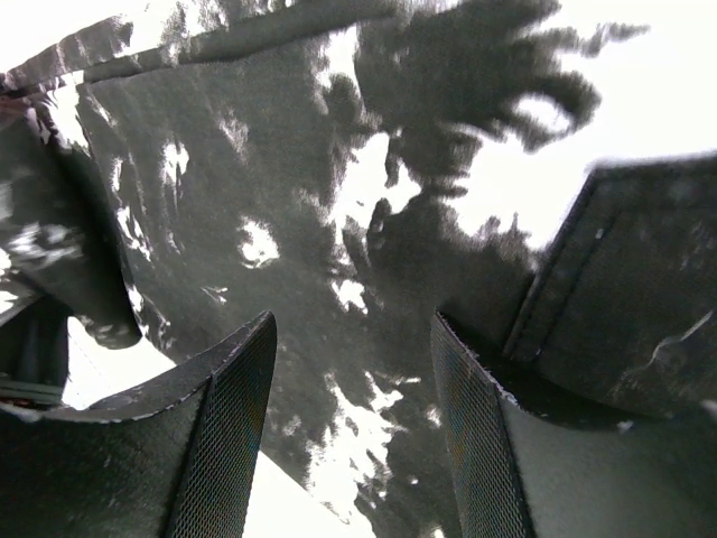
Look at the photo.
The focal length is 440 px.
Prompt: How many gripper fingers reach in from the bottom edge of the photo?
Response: Two.

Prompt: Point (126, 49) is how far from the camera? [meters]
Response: 0.205 m.

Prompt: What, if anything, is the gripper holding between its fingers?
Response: It isn't gripping anything; its fingers are open over the dark and white fabric.

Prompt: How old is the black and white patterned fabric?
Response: The photo can't show that.

